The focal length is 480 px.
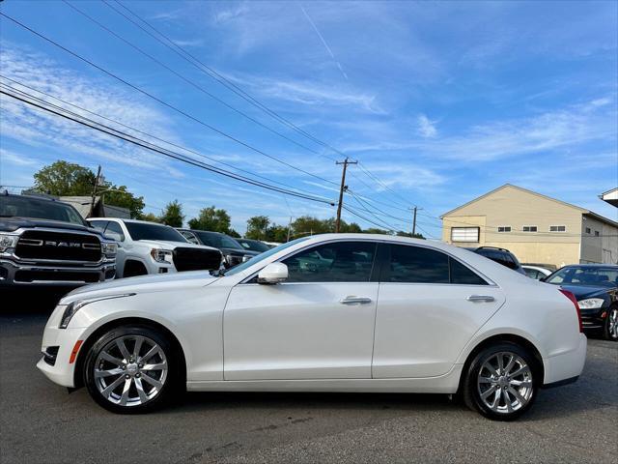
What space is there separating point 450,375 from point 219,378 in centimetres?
196

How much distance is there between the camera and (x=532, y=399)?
13.8 feet

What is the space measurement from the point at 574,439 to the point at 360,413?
1726 mm

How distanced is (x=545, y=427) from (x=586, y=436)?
309 millimetres

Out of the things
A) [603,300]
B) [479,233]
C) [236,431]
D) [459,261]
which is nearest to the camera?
[236,431]

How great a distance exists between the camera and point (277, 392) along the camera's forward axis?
4.66 m

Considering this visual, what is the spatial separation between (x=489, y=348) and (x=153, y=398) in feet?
9.43

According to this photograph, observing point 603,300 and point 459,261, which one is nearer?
point 459,261

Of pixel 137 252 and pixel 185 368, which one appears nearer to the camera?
pixel 185 368

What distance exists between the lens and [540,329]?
4254 millimetres

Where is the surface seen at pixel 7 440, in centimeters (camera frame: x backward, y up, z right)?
(-340, -147, -213)

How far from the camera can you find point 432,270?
4.38 meters

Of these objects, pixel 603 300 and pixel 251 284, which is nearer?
pixel 251 284

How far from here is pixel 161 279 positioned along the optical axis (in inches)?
167

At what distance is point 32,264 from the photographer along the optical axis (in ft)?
25.0

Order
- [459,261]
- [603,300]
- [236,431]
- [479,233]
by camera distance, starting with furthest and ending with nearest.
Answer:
[479,233] > [603,300] > [459,261] > [236,431]

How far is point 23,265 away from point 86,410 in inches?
177

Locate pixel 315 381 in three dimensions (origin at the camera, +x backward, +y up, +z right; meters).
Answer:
(-4.00, -1.24, 0.05)

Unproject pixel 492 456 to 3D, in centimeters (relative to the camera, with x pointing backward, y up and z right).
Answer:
(-347, -162, 133)

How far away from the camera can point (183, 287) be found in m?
4.04

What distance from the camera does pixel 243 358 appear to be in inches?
155

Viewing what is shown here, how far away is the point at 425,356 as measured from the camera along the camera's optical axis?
412cm

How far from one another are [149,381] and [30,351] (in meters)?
2.87
